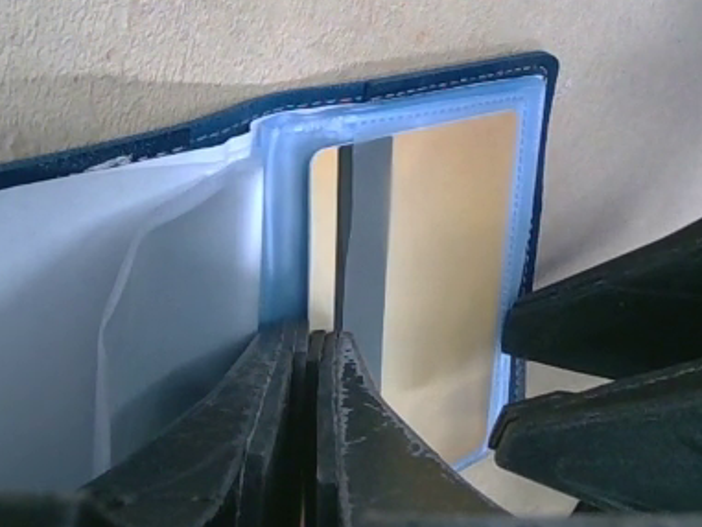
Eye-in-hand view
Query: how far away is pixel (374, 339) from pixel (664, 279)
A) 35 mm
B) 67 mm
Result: B
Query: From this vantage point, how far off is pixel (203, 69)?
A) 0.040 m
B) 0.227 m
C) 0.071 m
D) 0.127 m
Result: D
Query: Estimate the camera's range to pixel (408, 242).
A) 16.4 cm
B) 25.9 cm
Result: A
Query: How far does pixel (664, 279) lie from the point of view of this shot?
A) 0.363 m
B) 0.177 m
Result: B
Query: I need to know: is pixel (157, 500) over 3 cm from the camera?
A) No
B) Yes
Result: B
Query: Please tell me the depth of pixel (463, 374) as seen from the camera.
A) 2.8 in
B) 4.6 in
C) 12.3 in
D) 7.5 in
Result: D
